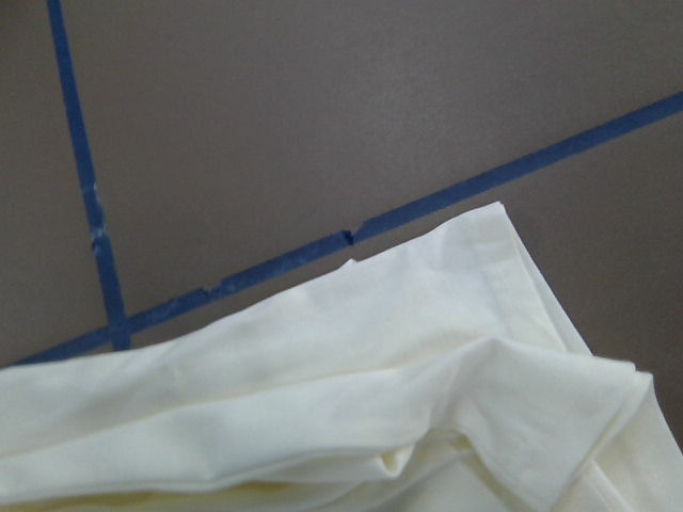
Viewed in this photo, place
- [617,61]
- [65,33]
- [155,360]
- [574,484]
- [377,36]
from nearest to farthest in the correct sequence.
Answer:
[574,484] < [155,360] < [617,61] < [377,36] < [65,33]

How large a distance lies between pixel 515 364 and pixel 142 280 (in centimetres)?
18.4

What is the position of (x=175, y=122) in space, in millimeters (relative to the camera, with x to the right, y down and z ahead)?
(-99, -79, 292)

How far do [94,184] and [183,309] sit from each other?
9.9cm

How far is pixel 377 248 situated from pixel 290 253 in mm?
43

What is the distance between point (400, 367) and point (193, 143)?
0.568 ft

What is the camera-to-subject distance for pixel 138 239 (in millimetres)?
263

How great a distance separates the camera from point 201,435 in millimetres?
212

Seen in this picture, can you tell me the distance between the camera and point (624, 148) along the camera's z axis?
0.25 m

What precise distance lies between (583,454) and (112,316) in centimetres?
22.1

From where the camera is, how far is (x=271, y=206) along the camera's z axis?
0.26 metres

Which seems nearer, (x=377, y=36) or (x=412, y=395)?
(x=412, y=395)

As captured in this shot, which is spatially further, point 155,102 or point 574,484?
point 155,102

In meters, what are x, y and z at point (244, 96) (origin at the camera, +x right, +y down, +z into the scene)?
(-0.058, -0.094, 0.293)

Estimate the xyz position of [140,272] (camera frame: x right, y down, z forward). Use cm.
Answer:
(-10.5, 0.9, 25.6)

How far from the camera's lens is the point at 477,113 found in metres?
0.27

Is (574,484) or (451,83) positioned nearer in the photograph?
(574,484)

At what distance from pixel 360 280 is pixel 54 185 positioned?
0.19 m

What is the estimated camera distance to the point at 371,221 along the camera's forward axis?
0.25m

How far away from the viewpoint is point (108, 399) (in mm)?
224

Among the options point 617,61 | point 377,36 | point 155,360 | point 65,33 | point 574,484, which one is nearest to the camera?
point 574,484

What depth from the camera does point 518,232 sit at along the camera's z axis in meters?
0.24

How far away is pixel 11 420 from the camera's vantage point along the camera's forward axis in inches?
8.94
